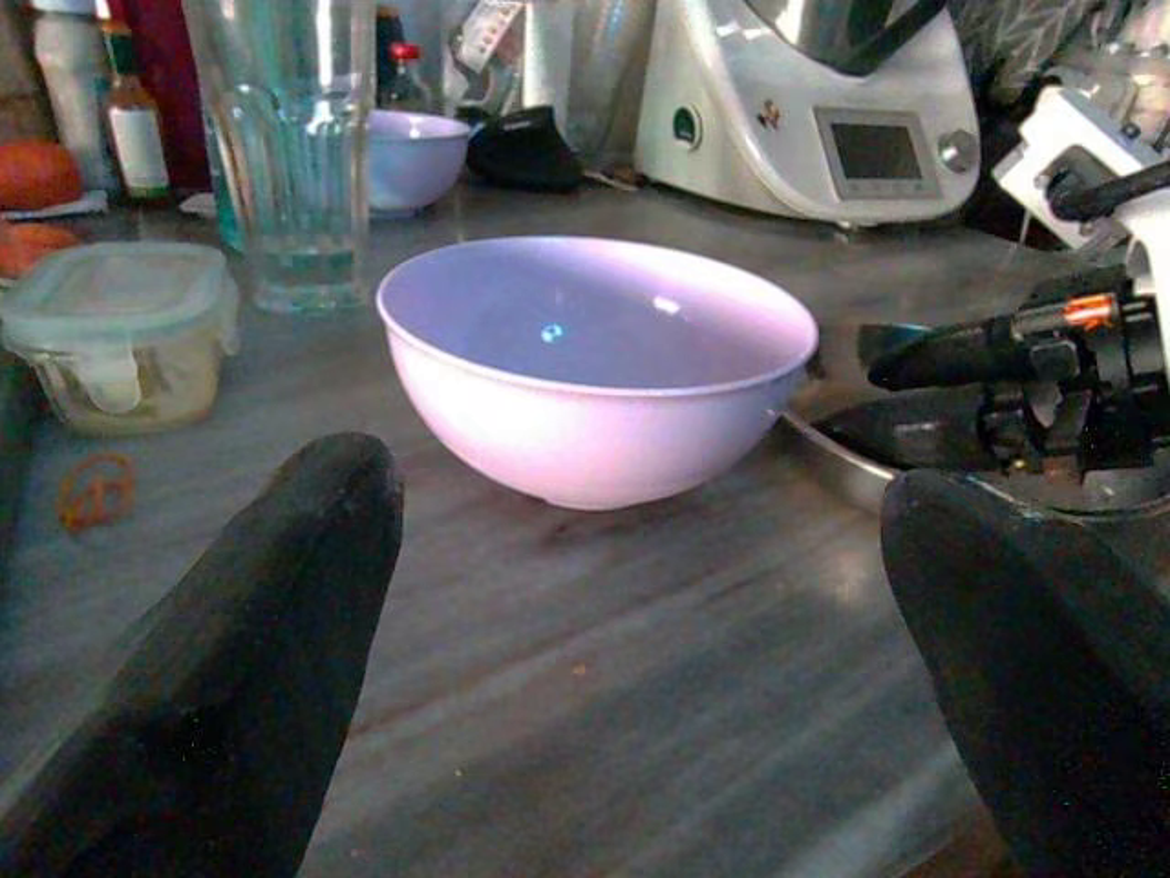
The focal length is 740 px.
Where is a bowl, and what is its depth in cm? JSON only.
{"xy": [615, 406], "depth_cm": 18.8}
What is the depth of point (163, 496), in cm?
22.8
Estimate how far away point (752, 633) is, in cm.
19.5
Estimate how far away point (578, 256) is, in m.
0.296
